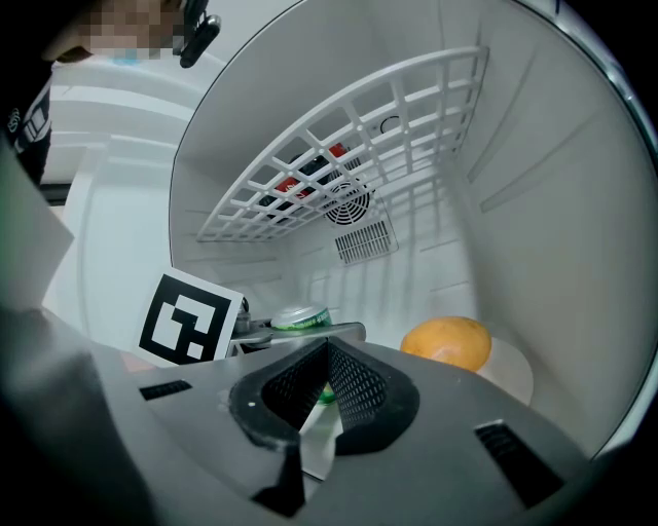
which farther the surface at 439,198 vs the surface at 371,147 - the surface at 439,198
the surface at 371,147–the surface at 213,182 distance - 27.3 cm
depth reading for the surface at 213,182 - 22.3 cm
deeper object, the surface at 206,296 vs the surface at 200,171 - the surface at 200,171
